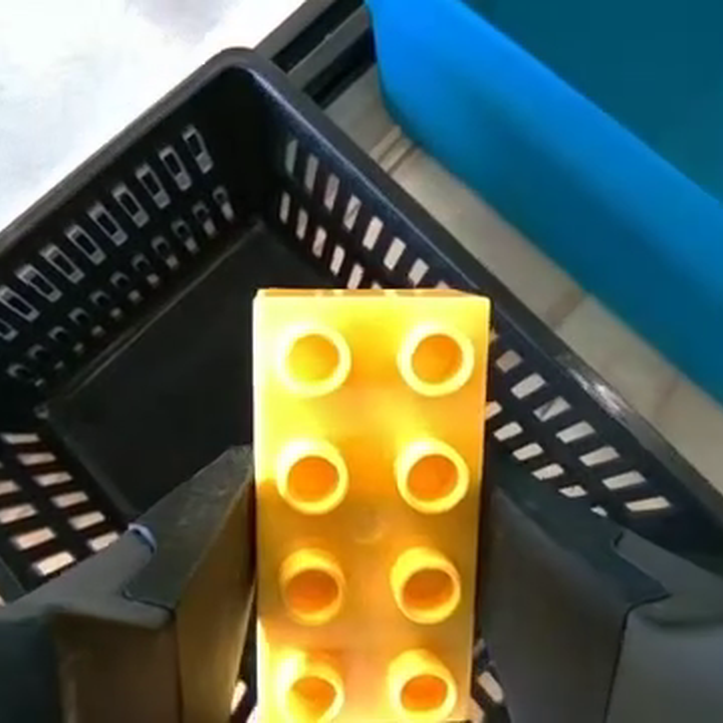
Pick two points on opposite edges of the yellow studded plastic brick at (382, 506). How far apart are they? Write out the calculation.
Actual span: about 3.1 cm
Edges: (258, 506), (478, 506)
Span in the image = 478 - 258 = 220 px
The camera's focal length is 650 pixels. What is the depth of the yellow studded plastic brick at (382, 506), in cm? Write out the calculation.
Depth = focal length * actual span / span in the image = 650 * 3.1 / 220 = 9.2 cm
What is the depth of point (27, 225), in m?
0.136
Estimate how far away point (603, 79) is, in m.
0.195
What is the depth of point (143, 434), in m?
0.177
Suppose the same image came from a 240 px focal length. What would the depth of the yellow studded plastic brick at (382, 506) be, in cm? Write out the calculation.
Depth = focal length * actual span / span in the image = 240 * 3.1 / 220 = 3.4 cm
